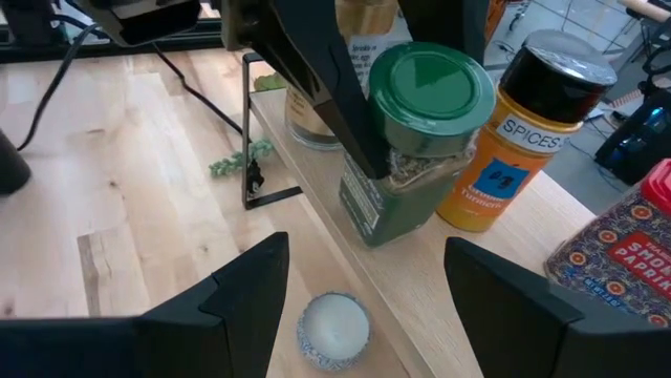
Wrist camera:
**If a tool sits on the left side of the black lid in the camera's view and pushes it sideways, will the black lid move away from the gripper?**
yes

**Should a hand pushing the black lid toward the gripper rest on its left side, camera's view?**
no

